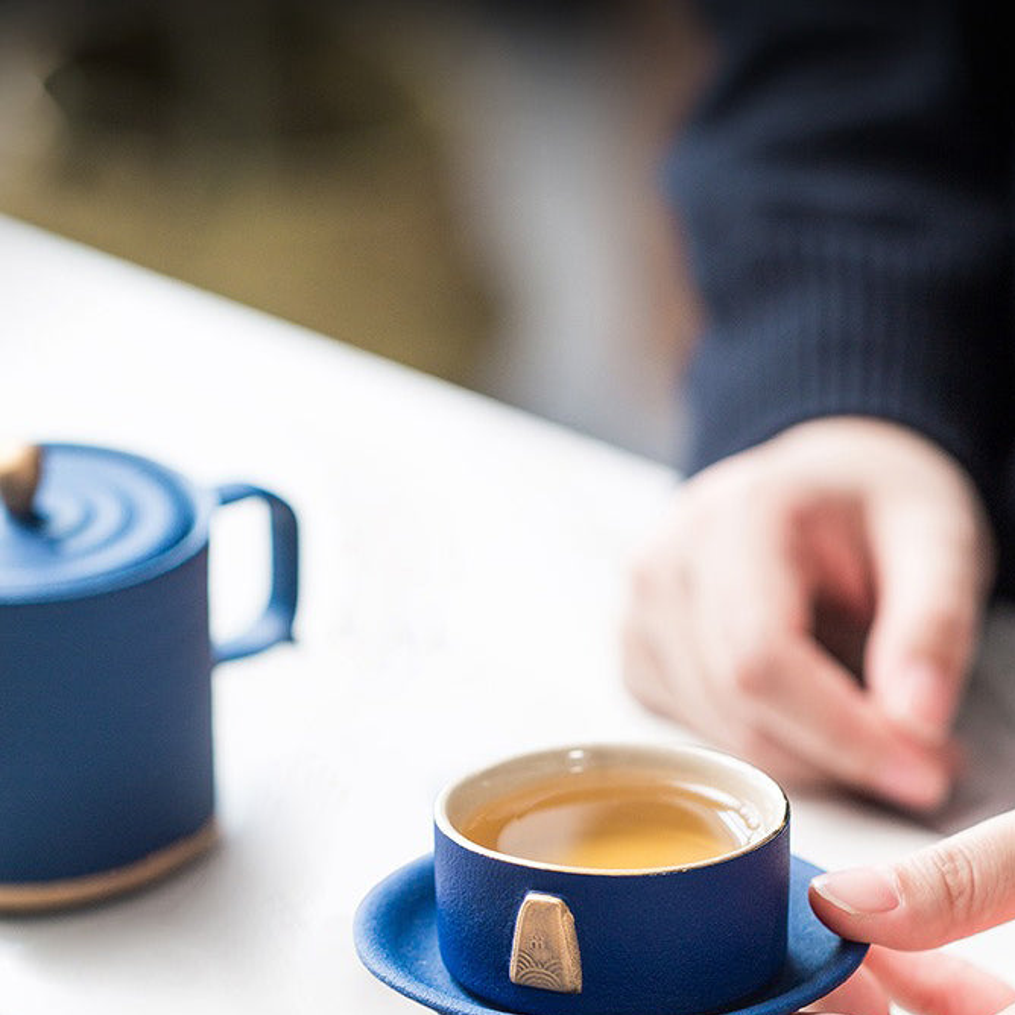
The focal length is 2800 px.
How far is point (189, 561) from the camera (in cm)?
63.1
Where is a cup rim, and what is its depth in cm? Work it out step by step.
Position in the image: (619, 754)
Endpoints: (433, 806), (786, 796)
Apparent span = sqrt((786 - 433)^2 + (806 - 796)^2) = 353 px
Real span ≈ 7.2 cm
Distance = focal length * real span / apparent span = 2800 * 7.2 / 353 = 57.1 cm
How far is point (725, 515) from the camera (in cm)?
80.0
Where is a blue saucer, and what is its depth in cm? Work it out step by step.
Position in the image: (427, 979)
Endpoints: (359, 956), (833, 988)
Apparent span = sqrt((833 - 359)^2 + (988 - 956)^2) = 475 px
Real span ≈ 9.1 cm
Distance = focal length * real span / apparent span = 2800 * 9.1 / 475 = 53.6 cm
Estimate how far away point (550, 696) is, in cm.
75.5
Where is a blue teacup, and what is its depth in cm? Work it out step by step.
Position in the image: (611, 906)
Endpoints: (435, 885), (787, 894)
Apparent span = sqrt((787 - 435)^2 + (894 - 885)^2) = 352 px
Real span ≈ 6.6 cm
Distance = focal length * real span / apparent span = 2800 * 6.6 / 352 = 52.5 cm
